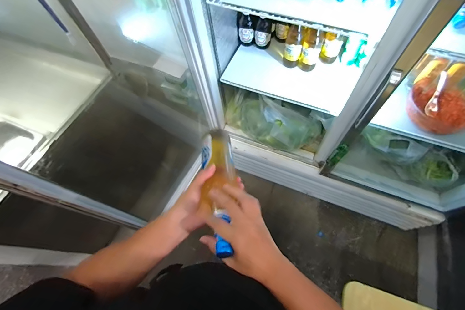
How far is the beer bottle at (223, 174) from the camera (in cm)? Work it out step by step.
Edges: (219, 129), (217, 257)
Actual size ≈ 25.9 cm
Apparent size = sqrt((219 - 217)^2 + (257 - 129)^2) = 128 px
Focal length ≈ 230 px
Depth = focal length * actual size / apparent size = 230 * 25.9 / 128 = 46.5 cm
